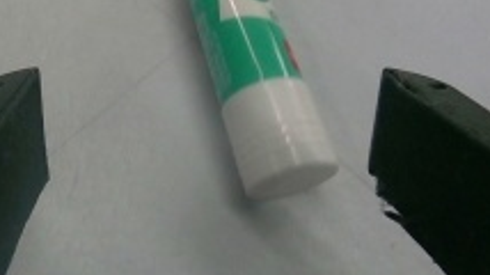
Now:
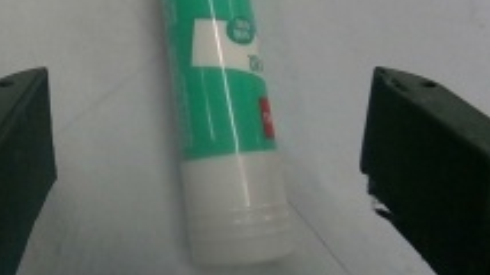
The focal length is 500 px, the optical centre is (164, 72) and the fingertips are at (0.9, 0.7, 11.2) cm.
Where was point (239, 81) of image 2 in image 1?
[262, 26]
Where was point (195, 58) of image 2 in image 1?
[223, 14]
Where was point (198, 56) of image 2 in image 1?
[225, 12]
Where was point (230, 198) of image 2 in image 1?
[266, 115]
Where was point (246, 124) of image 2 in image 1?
[270, 58]
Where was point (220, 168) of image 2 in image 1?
[253, 94]
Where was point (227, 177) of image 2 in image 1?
[260, 100]
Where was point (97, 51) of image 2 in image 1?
[131, 43]
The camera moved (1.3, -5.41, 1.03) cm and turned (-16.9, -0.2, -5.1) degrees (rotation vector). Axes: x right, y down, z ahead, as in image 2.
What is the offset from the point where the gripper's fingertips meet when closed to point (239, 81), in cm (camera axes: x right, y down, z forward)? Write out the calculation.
Match in image 1: (262, 26)
Lens distortion: small
Corrected for the turn = (262, 26) rotated by (16.9, 0.2, 5.1) degrees = (282, -121)
Shift in y = -121 - 81 = -202 px
Pixels from centre = -121 - 72 = -193 px
Depth = (focal length × move down - pixels from centre × move ahead) / shift = (500 × (-5.41) - (-193) × 1.03) / (-202) = (-2705 - (-198.79)) / (-202) = -2506.21 / (-202) = 12.4 cm
Right of the camera = (x - centre x) × depth / focal length = (239 - 164) × 12.4 / 500 = 1.9 cm
Down from the camera = (y - centre y) × depth / focal length = (81 - 72) × 12.4 / 500 = 0.2 cm
Offset = (right, down, depth) - fingertips = (1.9, 0.2, 12.4) - (0.9, 0.7, 11.2) = (1.0, -0.5, 1.2) cm
Between the fingers? maybe
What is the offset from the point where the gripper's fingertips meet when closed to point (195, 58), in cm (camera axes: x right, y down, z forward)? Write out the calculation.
Match in image 1: (223, 14)
Lens distortion: small
Corrected for the turn = (223, 14) rotated by (16.9, 0.2, 5.1) degrees = (242, -139)
Shift in y = -139 - 58 = -197 px
Pixels from centre = -139 - 72 = -211 px
Depth = (focal length × move down - pixels from centre × move ahead) / shift = (500 × (-5.41) - (-211) × 1.03) / (-197) = (-2705 - (-217.33)) / (-197) = -2487.67 / (-197) = 12.6 cm
Right of the camera = (x - centre x) × depth / focal length = (195 - 164) × 12.6 / 500 = 0.8 cm
Down from the camera = (y - centre y) × depth / focal length = (58 - 72) × 12.6 / 500 = -0.4 cm
Offset = (right, down, depth) - fingertips = (0.8, -0.4, 12.6) - (0.9, 0.7, 11.2) = (-0.1, -1.1, 1.4) cm
Between the fingers? no
